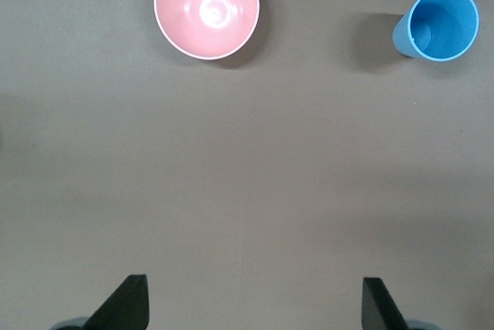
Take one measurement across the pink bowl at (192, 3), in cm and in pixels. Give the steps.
Actual span ≈ 13.6 cm
Opposite edges: (154, 3), (259, 3)
Apparent span = 259 - 154 = 105 px
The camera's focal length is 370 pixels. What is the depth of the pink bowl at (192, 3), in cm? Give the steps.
Depth = focal length * actual span / apparent span = 370 * 13.6 / 105 = 47.9 cm
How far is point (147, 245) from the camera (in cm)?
57.9
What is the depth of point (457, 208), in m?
0.564
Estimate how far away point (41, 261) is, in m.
0.585
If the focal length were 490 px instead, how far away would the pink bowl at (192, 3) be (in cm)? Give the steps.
Depth = focal length * actual span / apparent span = 490 * 13.6 / 105 = 63.5 cm
